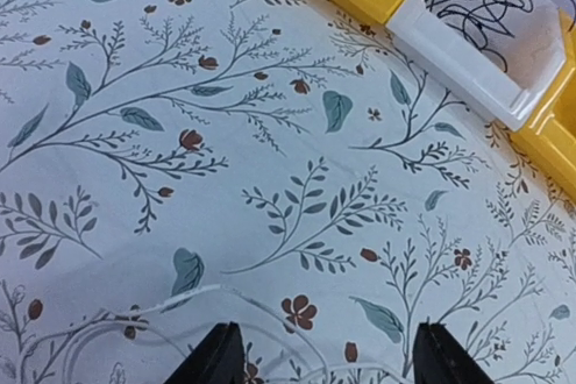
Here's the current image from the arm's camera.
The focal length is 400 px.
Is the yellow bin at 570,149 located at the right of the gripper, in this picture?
Yes
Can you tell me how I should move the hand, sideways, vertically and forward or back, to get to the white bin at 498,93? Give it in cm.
Right 11.8 centimetres, up 0.6 centimetres, forward 18.5 centimetres
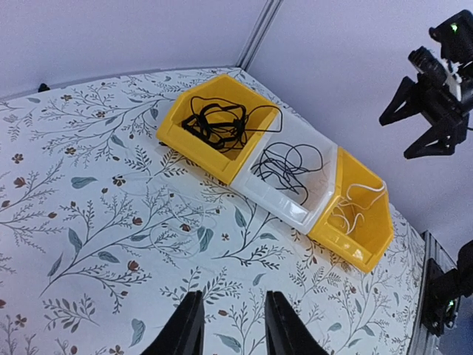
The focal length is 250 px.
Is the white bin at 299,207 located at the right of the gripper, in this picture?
Yes
